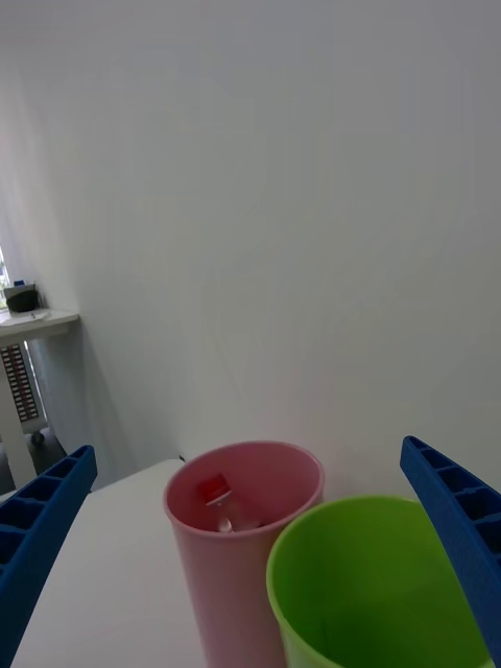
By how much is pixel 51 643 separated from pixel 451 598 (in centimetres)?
49.3

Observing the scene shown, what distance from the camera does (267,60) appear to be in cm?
45.4

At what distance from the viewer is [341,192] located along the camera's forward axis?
41.5 centimetres

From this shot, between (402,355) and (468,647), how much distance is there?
0.788 feet

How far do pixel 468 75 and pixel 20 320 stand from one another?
1.582 metres

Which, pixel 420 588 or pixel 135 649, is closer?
pixel 420 588

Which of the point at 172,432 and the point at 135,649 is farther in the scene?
the point at 172,432

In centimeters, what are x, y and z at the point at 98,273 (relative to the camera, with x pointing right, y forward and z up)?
(-41.3, 114.6, 17.7)

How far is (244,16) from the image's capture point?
0.467 meters

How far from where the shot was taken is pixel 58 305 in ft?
5.535

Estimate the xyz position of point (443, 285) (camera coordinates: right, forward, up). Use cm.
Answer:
(16.9, 35.1, 4.5)

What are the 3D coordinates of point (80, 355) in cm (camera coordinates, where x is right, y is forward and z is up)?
(-63.0, 155.9, -6.9)

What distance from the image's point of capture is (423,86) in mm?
325

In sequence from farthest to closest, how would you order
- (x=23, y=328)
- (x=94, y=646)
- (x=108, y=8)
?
(x=23, y=328) → (x=108, y=8) → (x=94, y=646)

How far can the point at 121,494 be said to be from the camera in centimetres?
84.2

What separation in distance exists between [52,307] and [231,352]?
1419mm

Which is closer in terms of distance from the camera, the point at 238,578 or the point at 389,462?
the point at 238,578

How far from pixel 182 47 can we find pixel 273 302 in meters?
0.392

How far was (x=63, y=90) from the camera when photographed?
40.80 inches

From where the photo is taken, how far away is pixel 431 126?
32.8 centimetres

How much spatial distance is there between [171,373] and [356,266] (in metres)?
0.556

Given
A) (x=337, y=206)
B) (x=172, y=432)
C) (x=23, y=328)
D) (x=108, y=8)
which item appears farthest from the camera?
(x=23, y=328)

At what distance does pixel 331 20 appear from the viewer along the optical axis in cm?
37.9
